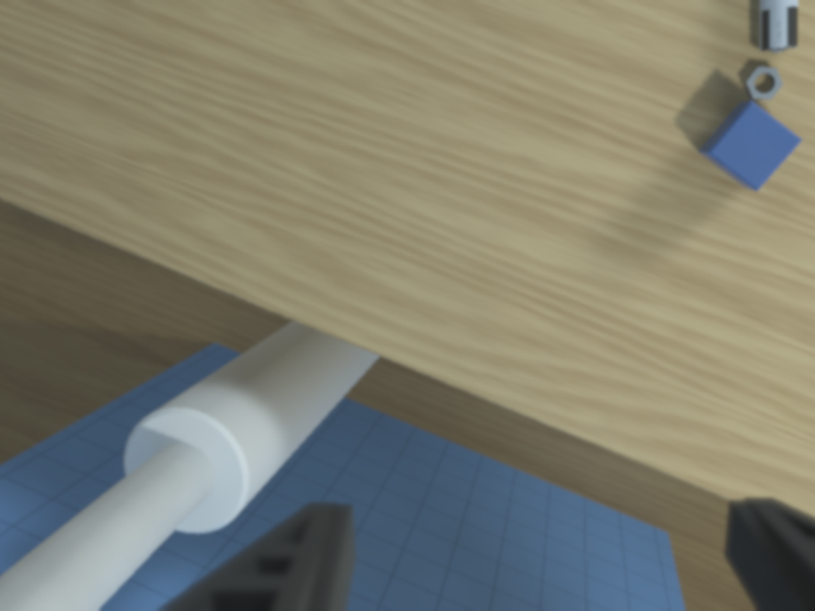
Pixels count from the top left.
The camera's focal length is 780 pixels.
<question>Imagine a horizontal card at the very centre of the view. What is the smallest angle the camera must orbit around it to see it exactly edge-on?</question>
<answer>Approximately 73 deg.</answer>
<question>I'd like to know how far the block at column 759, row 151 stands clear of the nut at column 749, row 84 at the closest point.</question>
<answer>Approximately 0.5 centimeters.</answer>
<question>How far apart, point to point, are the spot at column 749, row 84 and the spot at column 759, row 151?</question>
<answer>Approximately 4.3 centimeters.</answer>
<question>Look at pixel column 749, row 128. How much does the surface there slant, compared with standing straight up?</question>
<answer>Approximately 90 deg.</answer>
